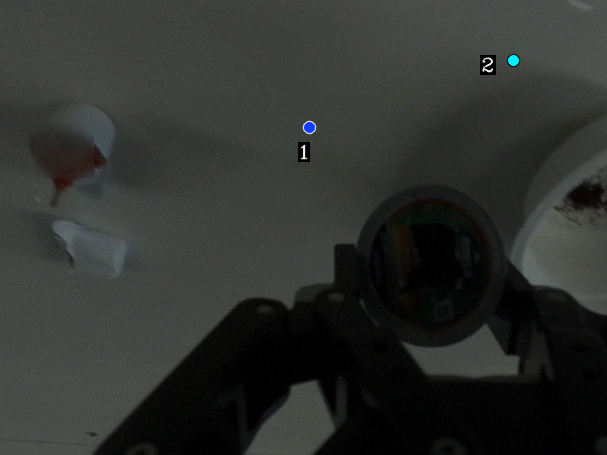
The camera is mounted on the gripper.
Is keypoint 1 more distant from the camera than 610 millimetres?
No

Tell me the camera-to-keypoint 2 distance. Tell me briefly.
From the lens, keypoint 2 is about 223 millimetres away.

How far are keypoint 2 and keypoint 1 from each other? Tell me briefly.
Keypoint 1 lies at a distance from keypoint 2 of about 108 millimetres.

